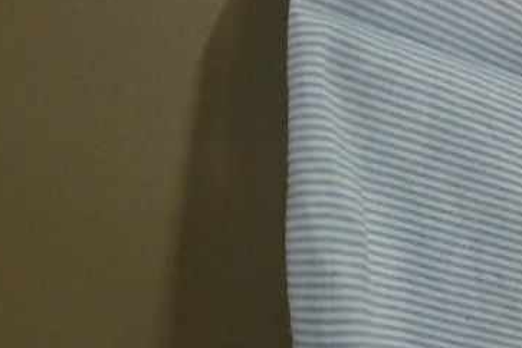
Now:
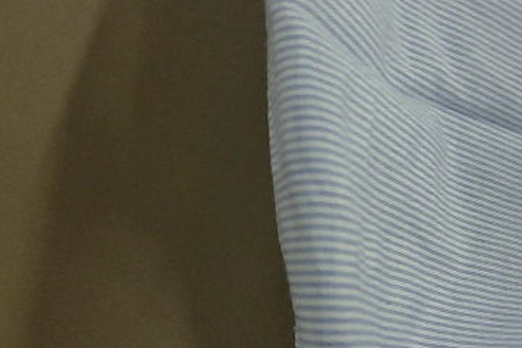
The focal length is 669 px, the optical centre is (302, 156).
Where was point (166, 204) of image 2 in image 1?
[280, 208]
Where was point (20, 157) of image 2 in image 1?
[114, 150]
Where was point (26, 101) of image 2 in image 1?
[121, 84]
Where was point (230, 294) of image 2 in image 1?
hidden
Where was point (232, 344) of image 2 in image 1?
out of view
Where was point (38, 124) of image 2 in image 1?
[134, 111]
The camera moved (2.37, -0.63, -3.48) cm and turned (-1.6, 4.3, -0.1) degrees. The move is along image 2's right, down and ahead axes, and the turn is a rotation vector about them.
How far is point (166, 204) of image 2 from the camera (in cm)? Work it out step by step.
In image 1: (280, 208)
Lens distortion: small
Corrected for the turn = (280, 208) rotated by (1.6, -4.3, 0.1) degrees = (230, 189)
Parallax in x = 230 − 166 = 64 px
Pixels from centre = 230 − 302 = -72 px
Depth = (focal length × move right − pixels from centre × move ahead) / parallax = (669 × 2.37 − (-72) × (-3.48)) / 64 = (1585.53 − 250.56) / 64 = 1334.97 / 64 = 20.9 cm
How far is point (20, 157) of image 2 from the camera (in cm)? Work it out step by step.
In image 1: (114, 150)
Lens distortion: small
Corrected for the turn = (114, 150) rotated by (1.6, -4.3, 0.1) degrees = (58, 131)
Parallax in x = 58 − 20 = 38 px
Pixels from centre = 58 − 302 = -244 px
Depth = (focal length × move right − pixels from centre × move ahead) / parallax = (669 × 2.37 − (-244) × (-3.48)) / 38 = (1585.53 − 849.12) / 38 = 736.41 / 38 = 19.4 cm
